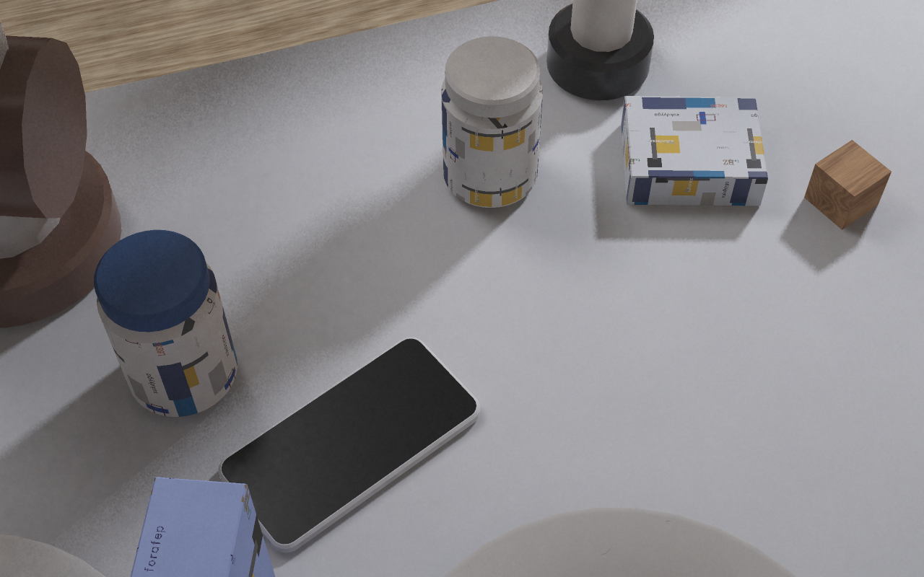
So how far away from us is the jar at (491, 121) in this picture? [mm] Measured from the camera, the jar at (491, 121) is 775 millimetres away.
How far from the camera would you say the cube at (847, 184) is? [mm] The photo places the cube at (847, 184) at a depth of 811 millimetres.
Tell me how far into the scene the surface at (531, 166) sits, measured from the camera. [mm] In camera coordinates, the surface at (531, 166) has a depth of 824 millimetres.
